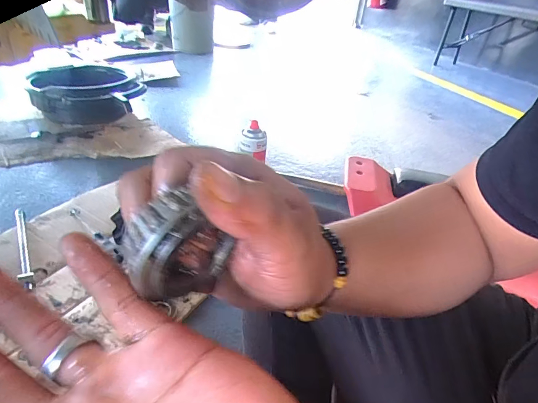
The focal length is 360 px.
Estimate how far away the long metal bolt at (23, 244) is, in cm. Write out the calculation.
Edges: (21, 210), (26, 288)
Physical size ≈ 16.1 cm
Size in pixels = √((26 − 21)² + (288 − 210)²) = 78 px
Distance = focal length × physical size ÷ size in pixels = 360 × 16.1 ÷ 78 = 74.3 cm
